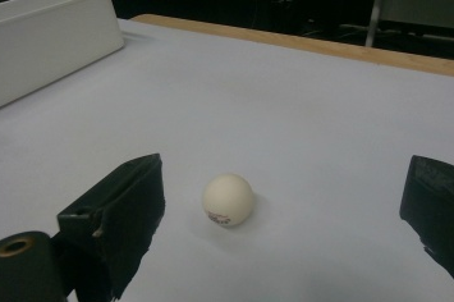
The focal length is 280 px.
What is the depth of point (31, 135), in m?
0.327
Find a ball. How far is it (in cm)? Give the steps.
Position in the image: (229, 195)
Edges: (210, 218), (246, 181)
Span in the image = sqrt((246 - 210)**2 + (218 - 181)**2) = 52 px
True span ~ 3.8 cm
Depth = focal length * true span / span in the image = 280 * 3.8 / 52 = 20.5 cm
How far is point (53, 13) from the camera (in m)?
0.382
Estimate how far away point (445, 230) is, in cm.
7.2
